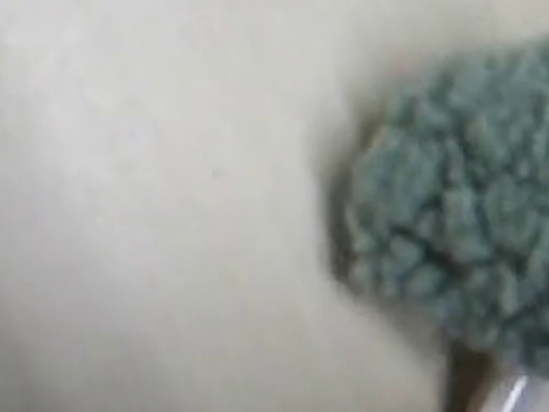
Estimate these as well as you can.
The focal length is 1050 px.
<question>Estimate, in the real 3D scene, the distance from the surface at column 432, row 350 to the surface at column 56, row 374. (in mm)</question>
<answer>41 mm.</answer>
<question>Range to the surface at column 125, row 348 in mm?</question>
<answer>106 mm.</answer>
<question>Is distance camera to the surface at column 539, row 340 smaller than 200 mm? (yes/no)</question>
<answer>Yes.</answer>
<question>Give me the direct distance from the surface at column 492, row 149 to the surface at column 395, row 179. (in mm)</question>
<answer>9 mm.</answer>
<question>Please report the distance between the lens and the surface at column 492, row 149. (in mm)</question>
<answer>94 mm.</answer>
